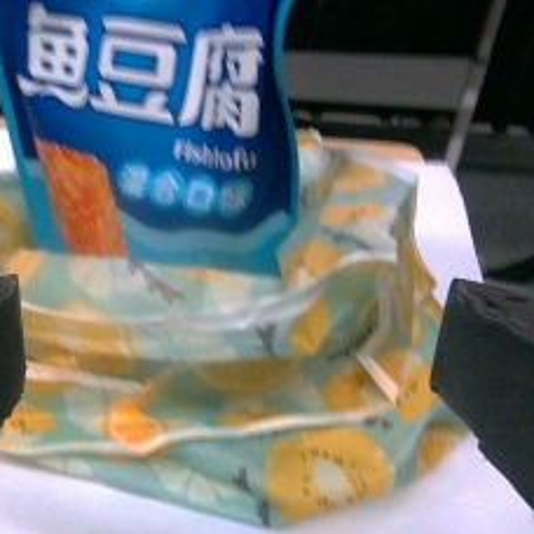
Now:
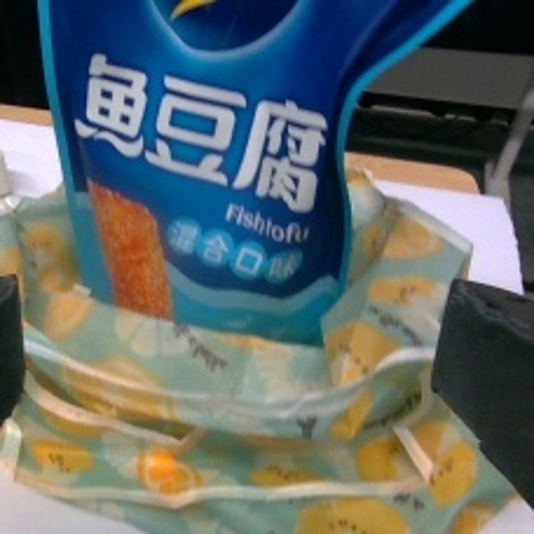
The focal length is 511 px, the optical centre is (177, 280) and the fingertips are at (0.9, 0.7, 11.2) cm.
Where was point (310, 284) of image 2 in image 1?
[263, 219]
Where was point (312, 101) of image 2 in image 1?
[246, 20]
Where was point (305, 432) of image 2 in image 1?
[265, 343]
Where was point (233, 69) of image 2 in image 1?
[168, 2]
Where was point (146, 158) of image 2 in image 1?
[91, 104]
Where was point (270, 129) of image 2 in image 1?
[210, 59]
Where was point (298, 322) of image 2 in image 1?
[255, 261]
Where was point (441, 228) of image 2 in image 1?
[386, 164]
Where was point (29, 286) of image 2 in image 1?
out of view
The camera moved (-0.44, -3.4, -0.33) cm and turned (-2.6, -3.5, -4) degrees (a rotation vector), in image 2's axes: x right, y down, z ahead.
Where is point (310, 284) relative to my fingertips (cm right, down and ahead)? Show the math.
Same point in image 1: (263, 219)
Lens distortion: small
Without the rotation = (263, 219) rotated by (2.6, 3.5, 4) degrees = (301, 202)
Parallax in y = 202 - 284 = -82 px
Pixels from centre = 202 - 280 = -78 px
Depth = (focal length × move down - pixels from centre × move ahead) / parallax = (511 × (-3.4) - (-78) × (-0.33)) / (-82) = (-1737.4 - 25.74) / (-82) = -1763.14 / (-82) = 21.5 cm
Right of the camera = (x - centre x) × depth / focal length = (310 - 177) × 21.5 / 511 = 5.6 cm
Down from the camera = (y - centre y) × depth / focal length = (284 - 280) × 21.5 / 511 = 0.2 cm
Offset = (right, down, depth) - fingertips = (5.6, 0.2, 21.5) - (0.9, 0.7, 11.2) = (4.7, -0.5, 10.3) cm
Between the fingers? no
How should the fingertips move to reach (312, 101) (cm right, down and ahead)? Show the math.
Same point in image 1: (246, 20)
Lens distortion: small
Without the rotation = (246, 20) rotated by (2.6, 3.5, 4) degrees = (300, -6)
Parallax in y = -6 - 101 = -107 px
Pixels from centre = -6 - 280 = -286 px
Depth = (focal length × move down - pixels from centre × move ahead) / parallax = (511 × (-3.4) - (-286) × (-0.33)) / (-107) = (-1737.4 - 94.38) / (-107) = -1831.78 / (-107) = 17.1 cm
Right of the camera = (x - centre x) × depth / focal length = (312 - 177) × 17.1 / 511 = 4.5 cm
Down from the camera = (y - centre y) × depth / focal length = (101 - 280) × 17.1 / 511 = -6.0 cm
Offset = (right, down, depth) - fingertips = (4.5, -6.0, 17.1) - (0.9, 0.7, 11.2) = (3.6, -6.7, 5.9) cm
Between the fingers? no
